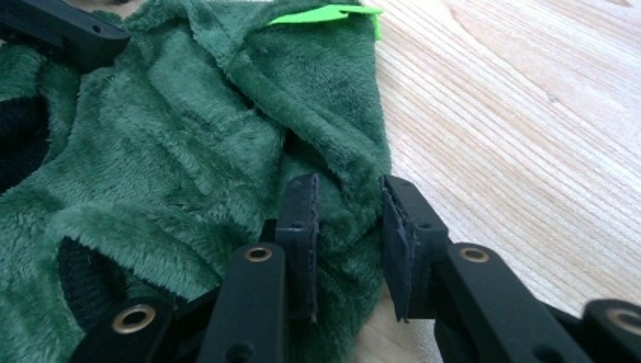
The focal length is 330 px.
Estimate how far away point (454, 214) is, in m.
0.11
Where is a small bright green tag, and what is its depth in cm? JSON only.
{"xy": [307, 15], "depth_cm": 12.0}
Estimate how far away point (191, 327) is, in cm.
6.2
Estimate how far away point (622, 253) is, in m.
0.11
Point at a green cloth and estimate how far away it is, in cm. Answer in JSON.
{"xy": [232, 105], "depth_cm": 10.9}
